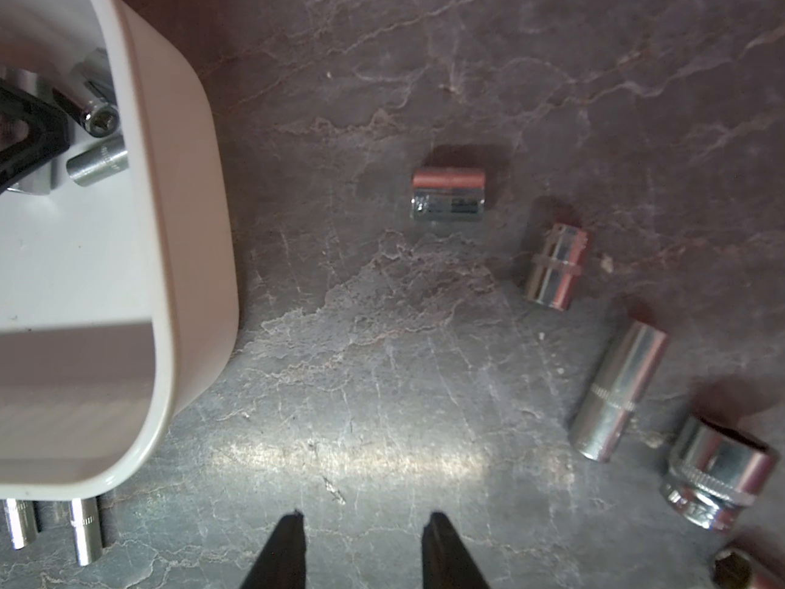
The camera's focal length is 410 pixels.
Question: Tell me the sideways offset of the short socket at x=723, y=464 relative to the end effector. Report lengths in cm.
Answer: Right by 11 centimeters.

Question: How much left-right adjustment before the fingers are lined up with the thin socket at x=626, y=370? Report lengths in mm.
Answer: Right by 90 millimeters.

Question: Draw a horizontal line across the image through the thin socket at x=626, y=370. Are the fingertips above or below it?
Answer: Below.

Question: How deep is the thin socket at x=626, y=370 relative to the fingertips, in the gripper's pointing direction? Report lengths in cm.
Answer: ~5 centimeters.

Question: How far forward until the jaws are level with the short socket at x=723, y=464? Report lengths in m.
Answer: ~0.03 meters.

